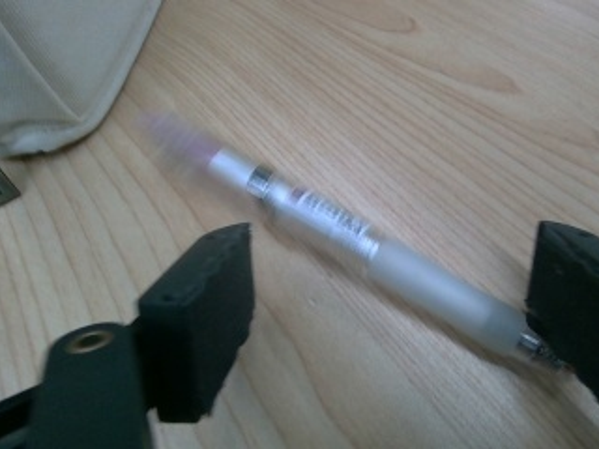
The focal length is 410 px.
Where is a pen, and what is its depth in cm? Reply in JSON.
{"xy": [302, 212], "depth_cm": 11.9}
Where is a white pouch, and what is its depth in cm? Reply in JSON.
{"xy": [49, 49], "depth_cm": 12.2}
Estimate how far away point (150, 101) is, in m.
0.155
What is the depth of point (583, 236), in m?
0.080
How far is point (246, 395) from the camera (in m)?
0.099
